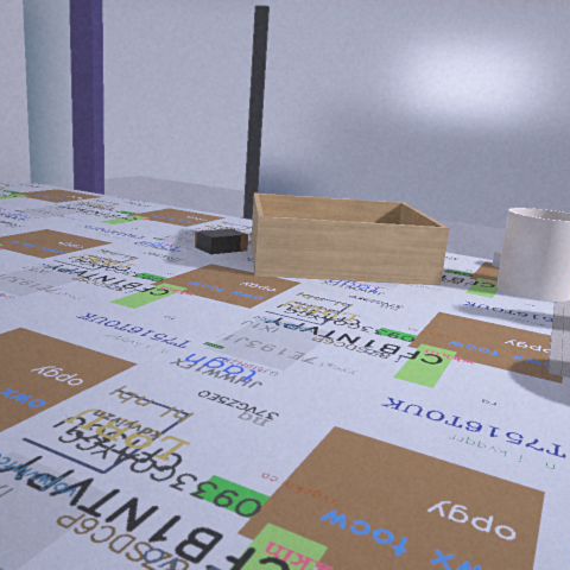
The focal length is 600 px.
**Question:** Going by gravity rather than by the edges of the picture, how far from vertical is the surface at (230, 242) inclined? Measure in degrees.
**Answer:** Approx. 1 deg.

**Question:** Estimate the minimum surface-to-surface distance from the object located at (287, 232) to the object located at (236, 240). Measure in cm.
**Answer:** Approx. 0.6cm.

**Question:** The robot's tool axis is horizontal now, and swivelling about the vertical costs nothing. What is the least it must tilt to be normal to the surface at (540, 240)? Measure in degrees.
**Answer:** Approx. 1 deg.

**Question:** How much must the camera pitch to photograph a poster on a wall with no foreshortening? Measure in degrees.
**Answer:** Approx. 16 deg.

